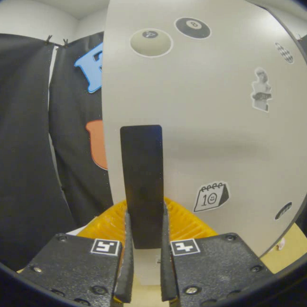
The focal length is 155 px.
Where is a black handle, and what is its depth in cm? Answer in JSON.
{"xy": [143, 179], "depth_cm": 11.7}
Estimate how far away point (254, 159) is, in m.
0.137
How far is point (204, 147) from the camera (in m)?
0.142
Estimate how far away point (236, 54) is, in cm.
12.4
